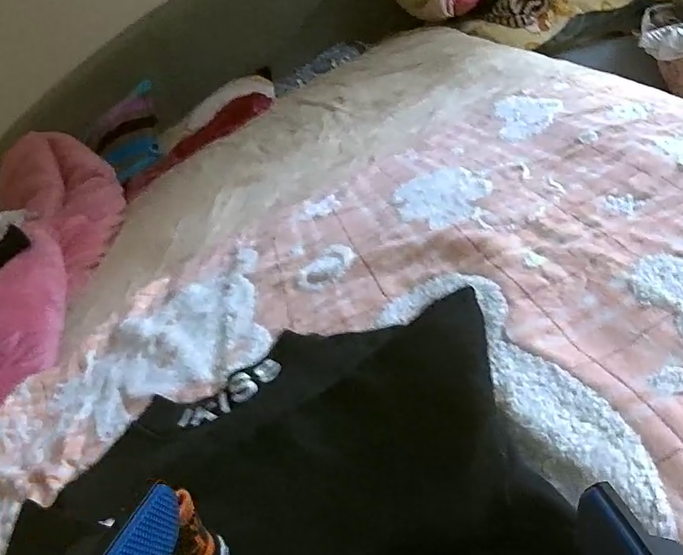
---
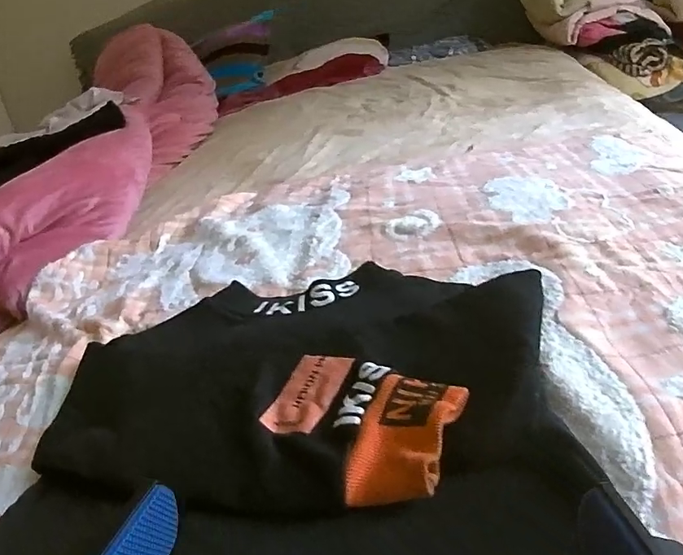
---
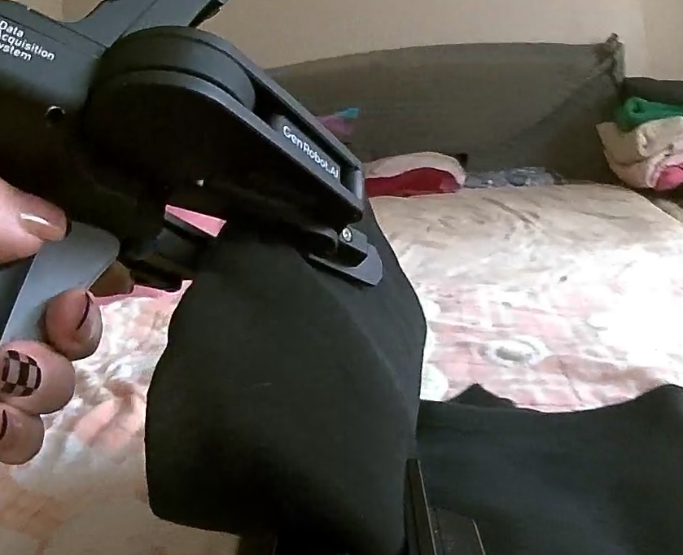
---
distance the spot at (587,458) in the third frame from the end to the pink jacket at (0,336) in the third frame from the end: 0.819 m.
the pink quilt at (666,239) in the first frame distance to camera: 0.281 m.
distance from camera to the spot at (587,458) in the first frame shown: 0.190 m.
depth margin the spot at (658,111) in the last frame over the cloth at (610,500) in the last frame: 1.130 m.
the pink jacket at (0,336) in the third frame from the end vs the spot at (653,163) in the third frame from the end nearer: The spot at (653,163) in the third frame from the end.
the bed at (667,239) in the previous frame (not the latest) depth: 0.388 m.
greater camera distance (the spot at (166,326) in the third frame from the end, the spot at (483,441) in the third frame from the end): The spot at (166,326) in the third frame from the end.
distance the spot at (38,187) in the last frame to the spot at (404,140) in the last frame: 1.949 m.
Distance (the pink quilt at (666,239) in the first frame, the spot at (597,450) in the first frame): 0.172 m.
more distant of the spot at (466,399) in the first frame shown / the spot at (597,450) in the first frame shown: The spot at (466,399) in the first frame shown.
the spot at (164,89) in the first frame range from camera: 1.798 m.
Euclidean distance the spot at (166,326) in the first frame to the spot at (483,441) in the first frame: 0.438 m.
